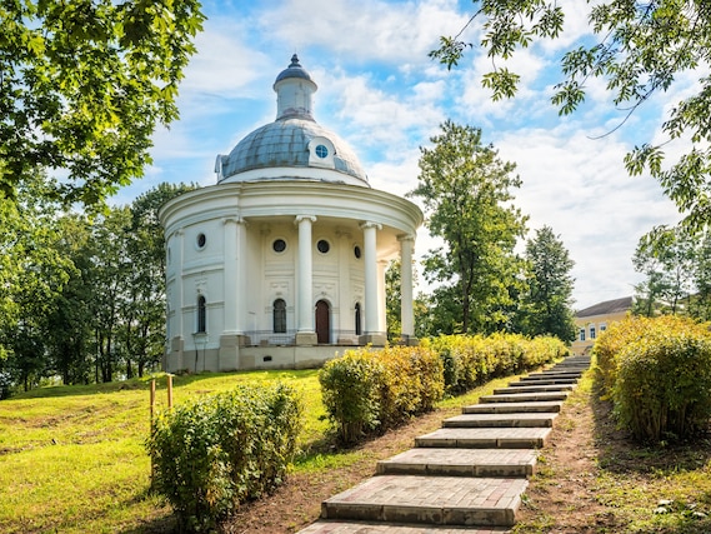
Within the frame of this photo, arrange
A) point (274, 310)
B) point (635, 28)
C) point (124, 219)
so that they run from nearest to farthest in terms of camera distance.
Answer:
point (635, 28) → point (274, 310) → point (124, 219)

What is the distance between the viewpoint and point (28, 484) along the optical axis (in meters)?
9.25

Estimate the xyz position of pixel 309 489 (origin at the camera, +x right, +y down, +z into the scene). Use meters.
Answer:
(-0.57, 2.75, 7.50)

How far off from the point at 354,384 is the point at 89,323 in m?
34.9

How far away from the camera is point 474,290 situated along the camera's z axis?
32540 millimetres

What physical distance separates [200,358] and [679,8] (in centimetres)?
2468

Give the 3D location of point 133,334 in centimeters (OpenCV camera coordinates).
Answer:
(-1663, 505, 4509)

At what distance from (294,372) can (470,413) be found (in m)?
14.7

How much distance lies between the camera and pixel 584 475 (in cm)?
697

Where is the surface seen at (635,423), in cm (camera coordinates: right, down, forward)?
(365, 204, 796)

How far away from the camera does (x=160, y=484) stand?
613 cm

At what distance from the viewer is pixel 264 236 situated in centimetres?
3079

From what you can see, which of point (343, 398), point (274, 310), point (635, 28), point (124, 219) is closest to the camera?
point (635, 28)

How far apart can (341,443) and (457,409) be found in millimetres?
3720

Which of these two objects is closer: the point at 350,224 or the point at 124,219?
the point at 350,224

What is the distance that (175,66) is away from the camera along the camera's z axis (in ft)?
30.0

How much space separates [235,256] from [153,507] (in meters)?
21.4

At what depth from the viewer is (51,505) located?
8008 mm

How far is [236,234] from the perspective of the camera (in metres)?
28.5

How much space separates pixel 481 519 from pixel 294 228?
2580 centimetres

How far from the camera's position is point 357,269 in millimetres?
32287

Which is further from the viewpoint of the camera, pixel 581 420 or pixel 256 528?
pixel 581 420

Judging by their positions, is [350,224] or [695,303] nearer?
[350,224]
